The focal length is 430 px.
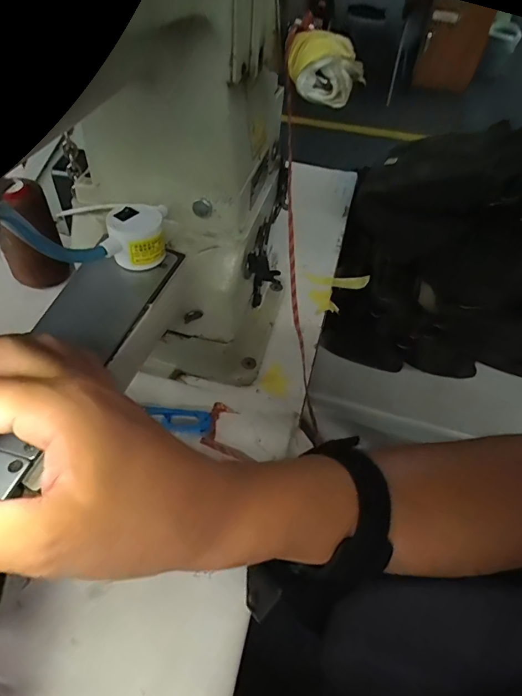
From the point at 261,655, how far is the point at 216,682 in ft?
0.628

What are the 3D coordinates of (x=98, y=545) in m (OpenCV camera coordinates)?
(-0.059, 0.072, 0.155)

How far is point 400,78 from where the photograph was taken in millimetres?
2254

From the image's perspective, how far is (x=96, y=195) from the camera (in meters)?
0.330

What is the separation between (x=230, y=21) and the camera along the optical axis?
8.90 inches

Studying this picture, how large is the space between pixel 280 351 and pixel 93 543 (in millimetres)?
318

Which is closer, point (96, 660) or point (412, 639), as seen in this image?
point (96, 660)

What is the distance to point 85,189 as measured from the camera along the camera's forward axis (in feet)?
1.086

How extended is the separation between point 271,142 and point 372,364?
0.436m

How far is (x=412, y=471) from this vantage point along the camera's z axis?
0.288 m

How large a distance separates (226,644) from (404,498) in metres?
0.151

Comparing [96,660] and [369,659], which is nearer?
[96,660]

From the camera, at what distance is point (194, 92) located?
0.850ft

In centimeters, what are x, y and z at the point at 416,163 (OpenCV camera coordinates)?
(21.0, -24.9, 57.5)

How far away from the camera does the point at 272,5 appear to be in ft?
0.825

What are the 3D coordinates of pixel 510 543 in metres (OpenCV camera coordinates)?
(0.156, 0.122, 0.267)

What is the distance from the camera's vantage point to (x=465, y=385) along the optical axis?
69.7 centimetres

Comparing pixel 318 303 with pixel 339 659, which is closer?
pixel 339 659

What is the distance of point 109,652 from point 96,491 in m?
0.182

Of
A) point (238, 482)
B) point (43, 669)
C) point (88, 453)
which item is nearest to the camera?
point (88, 453)

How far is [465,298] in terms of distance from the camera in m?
0.567

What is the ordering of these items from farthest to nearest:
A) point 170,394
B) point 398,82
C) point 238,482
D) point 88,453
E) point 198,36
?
point 398,82
point 170,394
point 198,36
point 238,482
point 88,453

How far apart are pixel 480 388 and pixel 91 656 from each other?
2.114 ft
